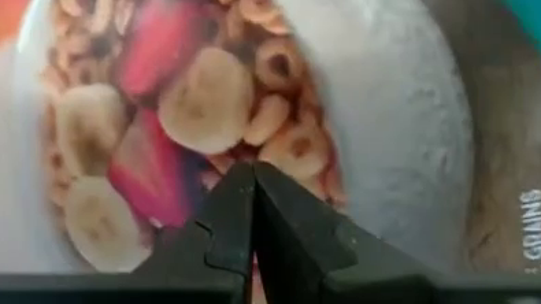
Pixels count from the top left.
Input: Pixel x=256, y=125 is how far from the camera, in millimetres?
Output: 127 millimetres
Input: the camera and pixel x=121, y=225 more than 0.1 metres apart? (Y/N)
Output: Y
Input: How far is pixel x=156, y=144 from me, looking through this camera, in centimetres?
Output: 13.0 centimetres
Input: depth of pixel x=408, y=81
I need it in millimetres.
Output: 127 millimetres
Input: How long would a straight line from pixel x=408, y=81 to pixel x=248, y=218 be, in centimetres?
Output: 7.1 centimetres
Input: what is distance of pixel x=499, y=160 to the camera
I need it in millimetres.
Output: 135 millimetres
